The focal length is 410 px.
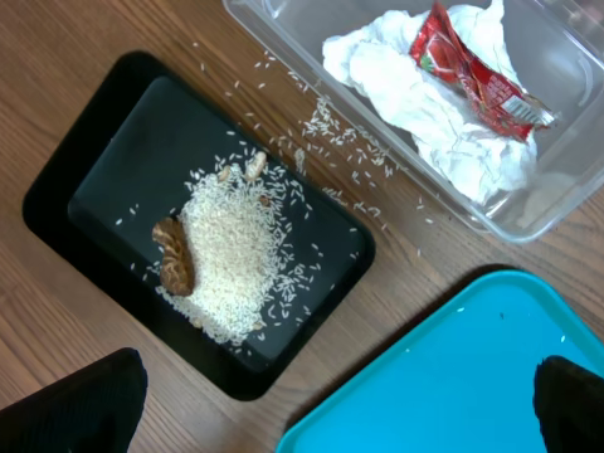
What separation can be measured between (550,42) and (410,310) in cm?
25.8

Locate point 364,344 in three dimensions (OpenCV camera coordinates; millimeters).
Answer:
(57, 107, 366)

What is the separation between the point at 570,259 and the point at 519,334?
0.078m

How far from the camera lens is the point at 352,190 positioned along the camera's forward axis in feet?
1.185

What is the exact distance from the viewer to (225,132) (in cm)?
37.7

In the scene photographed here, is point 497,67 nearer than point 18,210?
Yes

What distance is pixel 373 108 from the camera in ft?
1.134

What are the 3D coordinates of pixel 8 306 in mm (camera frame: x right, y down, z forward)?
(-289, 79, 433)

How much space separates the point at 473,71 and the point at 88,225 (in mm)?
369

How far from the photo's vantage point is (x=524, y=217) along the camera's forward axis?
0.978 ft

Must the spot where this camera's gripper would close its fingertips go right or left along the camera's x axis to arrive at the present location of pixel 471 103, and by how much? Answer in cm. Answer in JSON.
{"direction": "right", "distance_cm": 12.1}

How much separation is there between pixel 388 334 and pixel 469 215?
128 millimetres

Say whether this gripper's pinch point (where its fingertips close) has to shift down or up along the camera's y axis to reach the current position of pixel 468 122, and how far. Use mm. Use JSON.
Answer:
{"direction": "up", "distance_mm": 114}

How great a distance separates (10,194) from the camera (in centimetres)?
42.6

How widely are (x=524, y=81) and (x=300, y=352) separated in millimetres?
310

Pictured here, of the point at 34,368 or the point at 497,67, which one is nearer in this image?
the point at 497,67

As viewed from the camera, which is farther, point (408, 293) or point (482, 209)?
point (408, 293)

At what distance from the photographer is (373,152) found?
1.169 ft

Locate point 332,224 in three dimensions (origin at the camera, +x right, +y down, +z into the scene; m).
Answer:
(0.028, -0.002, 0.365)

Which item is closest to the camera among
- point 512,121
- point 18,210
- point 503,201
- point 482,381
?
point 512,121

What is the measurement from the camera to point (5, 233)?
42.9cm

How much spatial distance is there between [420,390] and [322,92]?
28.0cm

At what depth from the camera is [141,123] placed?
1.289ft

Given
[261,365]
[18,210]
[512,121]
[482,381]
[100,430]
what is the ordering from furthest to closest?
[18,210], [261,365], [482,381], [512,121], [100,430]

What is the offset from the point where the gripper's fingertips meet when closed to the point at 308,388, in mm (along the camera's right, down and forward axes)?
(-2, 115, 283)

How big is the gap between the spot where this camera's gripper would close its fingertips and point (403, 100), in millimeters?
258

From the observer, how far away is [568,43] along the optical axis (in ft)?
1.051
